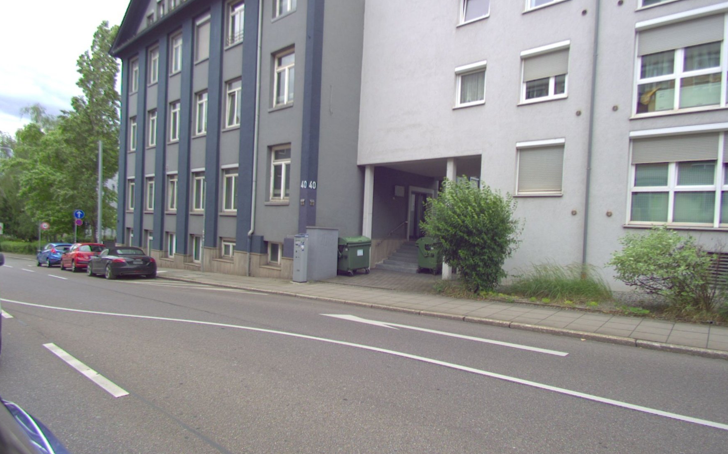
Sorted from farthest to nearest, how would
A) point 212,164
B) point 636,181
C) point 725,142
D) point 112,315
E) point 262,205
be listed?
point 212,164 → point 262,205 → point 636,181 → point 725,142 → point 112,315

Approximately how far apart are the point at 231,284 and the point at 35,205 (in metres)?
38.6

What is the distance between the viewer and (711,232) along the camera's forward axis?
9.47m

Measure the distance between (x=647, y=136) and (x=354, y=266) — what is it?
971cm

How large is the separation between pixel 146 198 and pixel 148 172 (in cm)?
161

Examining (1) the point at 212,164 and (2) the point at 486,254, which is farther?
(1) the point at 212,164

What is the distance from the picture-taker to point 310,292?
12537 mm

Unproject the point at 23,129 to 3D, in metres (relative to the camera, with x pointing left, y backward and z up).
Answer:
(42.26, -51.85, 11.81)

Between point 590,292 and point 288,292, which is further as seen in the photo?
point 288,292

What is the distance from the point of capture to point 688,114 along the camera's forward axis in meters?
9.81

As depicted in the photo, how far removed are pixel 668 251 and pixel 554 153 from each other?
475cm

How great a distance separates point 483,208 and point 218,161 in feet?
44.2

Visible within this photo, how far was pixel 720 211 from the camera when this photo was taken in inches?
372

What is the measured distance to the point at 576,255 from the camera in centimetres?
1138

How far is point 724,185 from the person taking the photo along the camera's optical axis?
9.47 metres

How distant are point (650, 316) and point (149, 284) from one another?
1581 centimetres

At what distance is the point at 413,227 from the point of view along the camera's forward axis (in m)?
20.8

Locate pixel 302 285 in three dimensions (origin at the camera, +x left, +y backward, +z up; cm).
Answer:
(209, -1406, -196)

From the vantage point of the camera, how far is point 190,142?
21.5m

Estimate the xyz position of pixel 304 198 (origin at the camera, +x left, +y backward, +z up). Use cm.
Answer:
(219, -1511, 100)

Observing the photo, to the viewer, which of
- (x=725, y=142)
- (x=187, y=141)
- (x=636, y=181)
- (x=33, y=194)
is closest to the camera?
(x=725, y=142)

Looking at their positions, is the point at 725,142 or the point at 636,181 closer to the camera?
the point at 725,142

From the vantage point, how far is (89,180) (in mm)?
36017
